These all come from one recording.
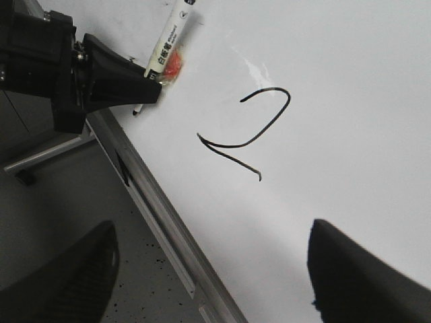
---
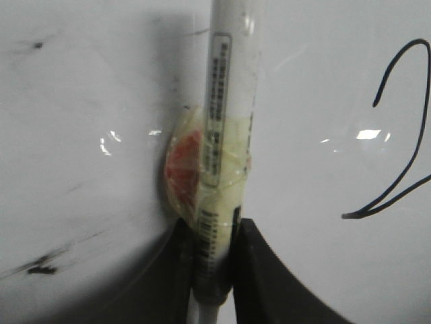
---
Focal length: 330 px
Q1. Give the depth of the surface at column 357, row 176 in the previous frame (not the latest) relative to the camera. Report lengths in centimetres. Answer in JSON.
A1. {"answer_cm": 23.3}

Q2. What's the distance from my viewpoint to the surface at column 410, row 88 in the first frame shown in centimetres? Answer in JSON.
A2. {"answer_cm": 22.0}

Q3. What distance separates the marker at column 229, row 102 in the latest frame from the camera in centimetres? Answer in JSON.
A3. {"answer_cm": 8.4}

